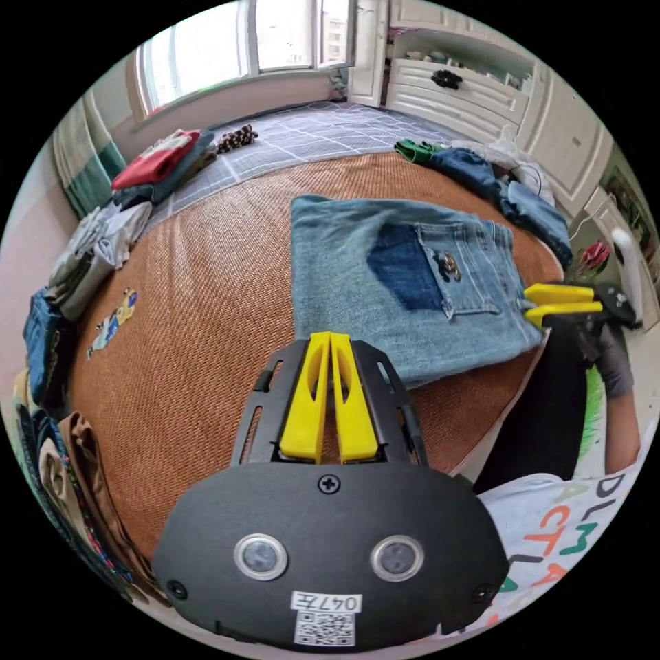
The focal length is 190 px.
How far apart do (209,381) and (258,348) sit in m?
0.106

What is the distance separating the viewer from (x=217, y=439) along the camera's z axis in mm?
248

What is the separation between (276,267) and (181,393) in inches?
12.23

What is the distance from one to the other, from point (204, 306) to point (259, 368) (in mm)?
194

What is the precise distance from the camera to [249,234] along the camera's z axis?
1.444 ft

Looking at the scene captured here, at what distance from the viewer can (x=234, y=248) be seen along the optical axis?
0.416 metres

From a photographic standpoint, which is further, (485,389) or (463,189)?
(463,189)

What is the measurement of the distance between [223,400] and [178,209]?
0.786 meters

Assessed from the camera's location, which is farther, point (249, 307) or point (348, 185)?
point (348, 185)

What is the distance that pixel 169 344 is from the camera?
12.11 inches

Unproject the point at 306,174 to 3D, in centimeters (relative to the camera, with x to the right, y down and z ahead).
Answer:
(-9.5, -61.7, 58.8)

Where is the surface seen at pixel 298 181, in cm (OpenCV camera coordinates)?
(-11.9, -55.4, 56.1)

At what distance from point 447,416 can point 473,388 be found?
0.076m

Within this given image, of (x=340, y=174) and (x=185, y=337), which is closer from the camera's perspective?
(x=185, y=337)

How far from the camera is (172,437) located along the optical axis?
240 millimetres

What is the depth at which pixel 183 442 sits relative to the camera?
0.784 feet

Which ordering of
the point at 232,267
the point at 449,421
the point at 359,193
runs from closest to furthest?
the point at 449,421 < the point at 232,267 < the point at 359,193

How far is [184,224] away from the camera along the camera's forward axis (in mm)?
478

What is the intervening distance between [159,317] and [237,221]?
0.343m

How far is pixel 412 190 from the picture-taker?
56.7 cm

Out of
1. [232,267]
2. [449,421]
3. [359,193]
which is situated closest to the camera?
[449,421]

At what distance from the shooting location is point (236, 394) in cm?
28.0

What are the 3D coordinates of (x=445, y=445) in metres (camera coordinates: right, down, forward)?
(0.187, 0.181, 0.255)
